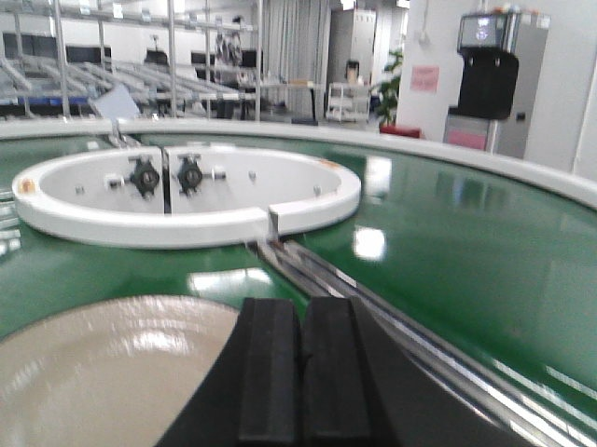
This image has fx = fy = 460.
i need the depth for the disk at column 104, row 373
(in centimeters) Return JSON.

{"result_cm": 34.7}

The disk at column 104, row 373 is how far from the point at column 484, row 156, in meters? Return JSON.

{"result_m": 1.167}

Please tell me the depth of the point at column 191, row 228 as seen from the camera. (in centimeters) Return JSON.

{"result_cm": 63.1}

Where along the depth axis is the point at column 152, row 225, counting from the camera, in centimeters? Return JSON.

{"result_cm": 62.2}

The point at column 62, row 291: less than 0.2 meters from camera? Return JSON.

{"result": false}

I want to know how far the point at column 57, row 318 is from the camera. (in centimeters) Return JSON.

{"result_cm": 37.5}

